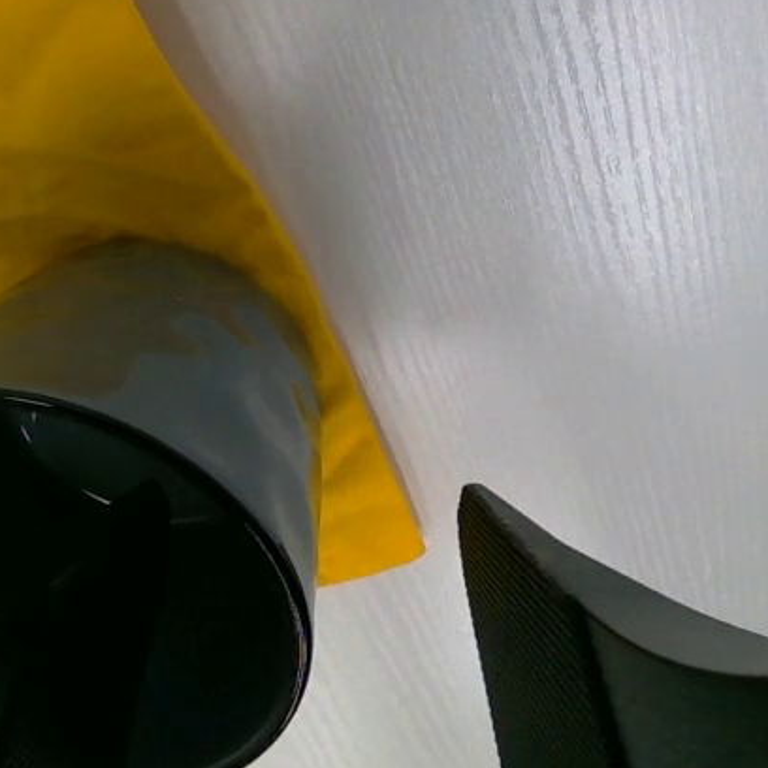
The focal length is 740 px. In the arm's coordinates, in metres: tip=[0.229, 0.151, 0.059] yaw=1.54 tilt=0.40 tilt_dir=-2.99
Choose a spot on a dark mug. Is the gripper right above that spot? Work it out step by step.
Dark mug: at (138, 364)
Going straight down, the gripper lands at: (309, 498)
Gap right in the image: about -0.024 m
Gap up in the image: about 0.039 m
Image right, in the arm's axes = (cos(yaw), sin(yaw)) = (cos(1.54), sin(1.54)) = (0.031, 1.000)
Image up, in the arm's axes = (-sin(yaw), cos(yaw)) = (-1.000, 0.031)
Move = gap right * image right + gap up * image up = -0.024 * (0.031, 1.000) + 0.039 * (-1.000, 0.031) = (-0.040, -0.023) m
Target = tip + move = (0.229, 0.151) + (-0.040, -0.023) = (0.189, 0.128) m
Distance to move = sqrt((-0.040)^2 + (-0.023)^2) = 0.046 m
Lined up (within 0.02 m)? 0.046 >= 0.02, so no
